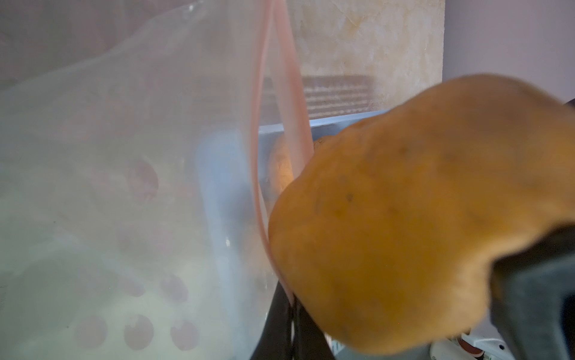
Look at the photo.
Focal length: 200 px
Give me the depth of the surface at (169, 180). Measure in inches. Round it.
Answer:
about 9 inches
Work out how far the surface at (67, 136) is from the surface at (421, 32). Measure in inches. Round it.
Answer:
about 24 inches
Checking: how far is the surface at (134, 273) from my camera right now, in inches? Round it.
Answer:
about 8 inches
What's the range from the camera to the surface at (340, 18), in inches? Round it.
Answer:
about 12 inches
I want to know how far the surface at (279, 282) is from the surface at (134, 273). Measure in inches. Round it.
Answer:
about 8 inches
